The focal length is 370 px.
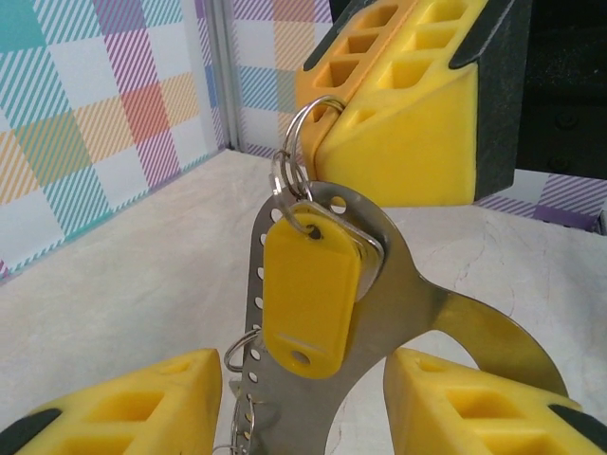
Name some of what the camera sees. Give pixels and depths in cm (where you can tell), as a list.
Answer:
- grey metal oval keyring (408, 293)
- yellow-headed key (307, 290): 8.7 cm

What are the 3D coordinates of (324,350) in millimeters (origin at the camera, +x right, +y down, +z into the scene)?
(7, 30, 91)

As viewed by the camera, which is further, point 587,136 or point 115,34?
point 115,34

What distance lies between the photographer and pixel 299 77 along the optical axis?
106 mm

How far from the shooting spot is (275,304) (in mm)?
94

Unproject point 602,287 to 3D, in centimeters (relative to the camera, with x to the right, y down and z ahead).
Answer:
(38.2, 7.4, 46.2)

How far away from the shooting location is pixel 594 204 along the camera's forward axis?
603 millimetres

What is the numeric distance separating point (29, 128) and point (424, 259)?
573 mm

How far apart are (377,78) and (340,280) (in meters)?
0.05

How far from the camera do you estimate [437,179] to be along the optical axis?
87 mm

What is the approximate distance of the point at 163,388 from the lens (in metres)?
0.07

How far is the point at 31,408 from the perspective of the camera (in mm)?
348

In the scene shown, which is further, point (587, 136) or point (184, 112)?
point (184, 112)

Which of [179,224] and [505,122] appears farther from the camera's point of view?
[179,224]

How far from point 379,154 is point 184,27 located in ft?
2.47

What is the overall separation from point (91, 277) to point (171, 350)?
0.18 metres

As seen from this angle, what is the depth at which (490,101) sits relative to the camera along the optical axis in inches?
3.32

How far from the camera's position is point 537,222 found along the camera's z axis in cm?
58.0
